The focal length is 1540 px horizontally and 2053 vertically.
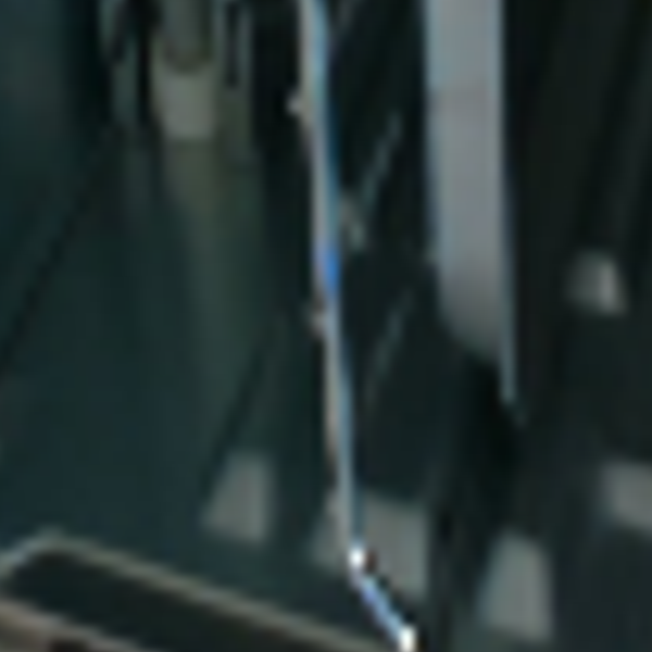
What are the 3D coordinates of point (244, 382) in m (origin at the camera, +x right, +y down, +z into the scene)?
(-0.014, 0.007, 0.269)

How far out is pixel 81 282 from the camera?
28.4cm

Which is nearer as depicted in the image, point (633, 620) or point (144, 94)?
point (633, 620)

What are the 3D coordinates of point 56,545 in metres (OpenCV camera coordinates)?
(-0.044, 0.027, 0.252)

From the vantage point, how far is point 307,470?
0.26 metres

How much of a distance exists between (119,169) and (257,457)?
64mm

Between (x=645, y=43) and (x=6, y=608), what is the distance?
15.0cm

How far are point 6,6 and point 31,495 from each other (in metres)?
0.06

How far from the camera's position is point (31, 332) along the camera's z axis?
0.28m

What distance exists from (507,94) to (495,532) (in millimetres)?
56

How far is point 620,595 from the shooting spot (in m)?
0.24

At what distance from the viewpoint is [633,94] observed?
0.989ft

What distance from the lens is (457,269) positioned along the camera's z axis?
0.23 m

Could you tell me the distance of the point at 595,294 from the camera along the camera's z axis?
27.4cm

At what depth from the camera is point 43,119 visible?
0.929ft

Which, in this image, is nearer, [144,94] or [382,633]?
[382,633]

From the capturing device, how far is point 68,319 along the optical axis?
0.916 feet

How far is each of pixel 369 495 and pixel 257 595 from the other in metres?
0.02

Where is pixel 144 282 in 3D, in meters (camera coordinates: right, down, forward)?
(-0.034, -0.006, 0.284)
